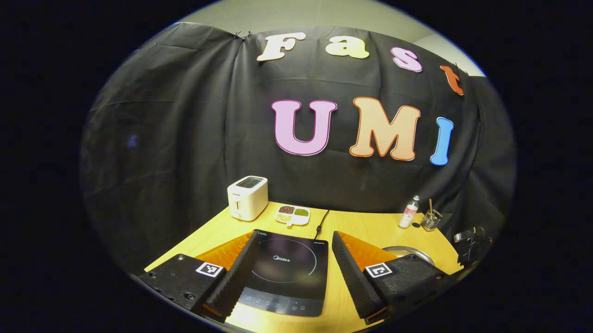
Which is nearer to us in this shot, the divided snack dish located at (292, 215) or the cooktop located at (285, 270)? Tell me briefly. Looks like the cooktop.
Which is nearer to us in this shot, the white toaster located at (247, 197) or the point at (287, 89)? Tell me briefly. Looks like the white toaster located at (247, 197).
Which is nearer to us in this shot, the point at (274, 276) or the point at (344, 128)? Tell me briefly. Looks like the point at (274, 276).
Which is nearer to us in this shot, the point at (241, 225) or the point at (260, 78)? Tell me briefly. Looks like the point at (241, 225).
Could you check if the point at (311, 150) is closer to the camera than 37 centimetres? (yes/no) No
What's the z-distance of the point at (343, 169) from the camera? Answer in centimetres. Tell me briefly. Somewhere near 65 centimetres.
